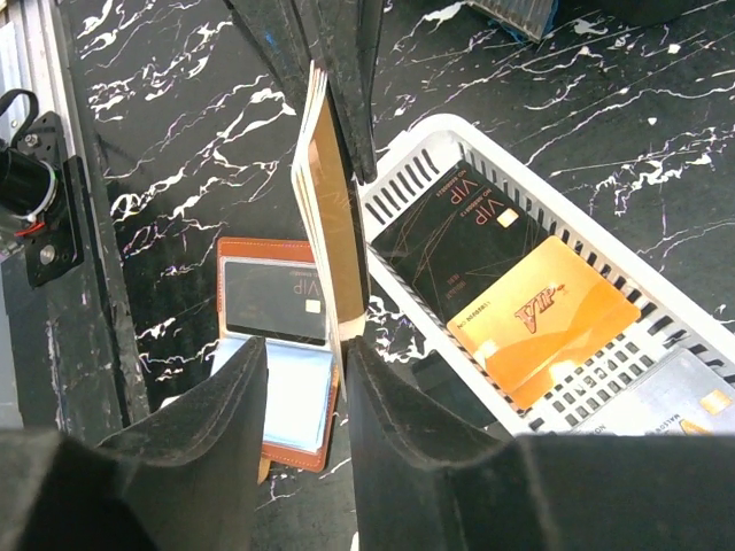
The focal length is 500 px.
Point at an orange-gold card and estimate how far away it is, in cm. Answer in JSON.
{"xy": [551, 312], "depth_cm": 29.0}
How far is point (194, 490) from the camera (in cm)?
6.2
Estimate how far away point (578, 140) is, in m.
0.317
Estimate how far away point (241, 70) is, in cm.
45.4
